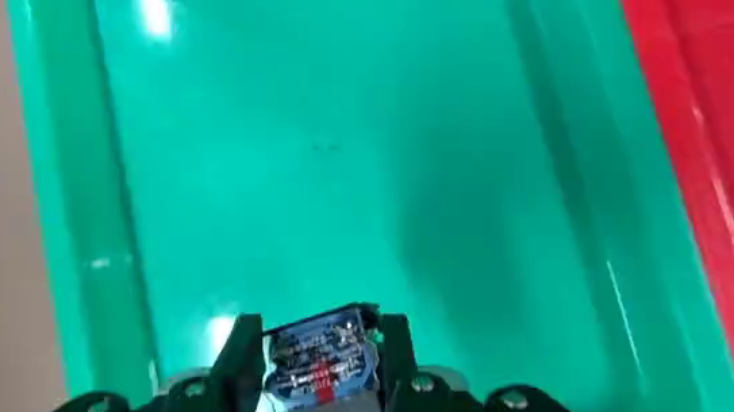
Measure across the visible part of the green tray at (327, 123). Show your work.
True span ~ 27.3 cm
Edge pixels: (30, 149), (665, 149)
Span in the image = 665 - 30 = 635 px
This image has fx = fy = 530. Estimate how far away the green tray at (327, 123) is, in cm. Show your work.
Distance from the camera = focal length * true span / span in the image = 530 * 27.3 / 635 = 22.8 cm
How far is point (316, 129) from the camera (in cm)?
24.7
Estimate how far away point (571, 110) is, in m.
0.220
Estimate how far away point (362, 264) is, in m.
0.237
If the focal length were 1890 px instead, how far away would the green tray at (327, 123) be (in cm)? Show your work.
Distance from the camera = focal length * true span / span in the image = 1890 * 27.3 / 635 = 81.3 cm
